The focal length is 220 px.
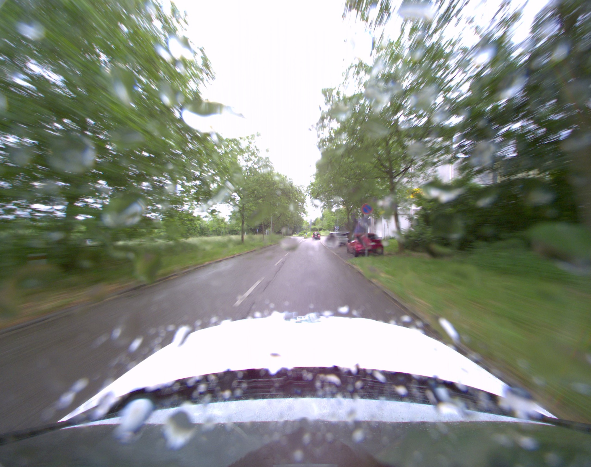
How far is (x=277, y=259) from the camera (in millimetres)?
12923

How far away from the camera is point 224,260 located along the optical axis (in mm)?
12925

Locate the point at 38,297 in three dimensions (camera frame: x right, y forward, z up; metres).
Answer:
(-6.04, 5.11, -1.48)

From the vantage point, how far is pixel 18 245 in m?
7.51

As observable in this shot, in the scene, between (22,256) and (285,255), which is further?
(285,255)

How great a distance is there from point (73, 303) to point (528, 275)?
1082 centimetres

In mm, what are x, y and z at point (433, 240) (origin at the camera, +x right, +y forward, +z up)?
(9182, 15215, -550)

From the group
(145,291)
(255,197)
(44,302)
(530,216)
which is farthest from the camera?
(255,197)

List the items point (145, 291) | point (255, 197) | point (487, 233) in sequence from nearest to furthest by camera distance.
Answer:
point (145, 291), point (487, 233), point (255, 197)

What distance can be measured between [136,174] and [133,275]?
3161mm

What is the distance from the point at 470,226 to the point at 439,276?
30.5 feet

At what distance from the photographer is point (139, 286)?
6.60 metres

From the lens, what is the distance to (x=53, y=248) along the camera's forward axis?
274 inches

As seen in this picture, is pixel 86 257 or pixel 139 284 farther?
pixel 86 257

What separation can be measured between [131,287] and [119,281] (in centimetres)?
61

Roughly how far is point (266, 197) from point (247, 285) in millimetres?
18660

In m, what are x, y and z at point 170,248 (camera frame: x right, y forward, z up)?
(-8.13, 13.88, -1.04)

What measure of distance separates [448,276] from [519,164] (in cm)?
619

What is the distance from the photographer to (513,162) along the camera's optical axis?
946cm

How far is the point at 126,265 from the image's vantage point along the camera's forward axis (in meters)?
8.73

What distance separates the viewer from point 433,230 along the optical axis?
16516 millimetres

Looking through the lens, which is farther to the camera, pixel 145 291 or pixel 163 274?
pixel 163 274

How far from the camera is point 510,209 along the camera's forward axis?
11500 mm
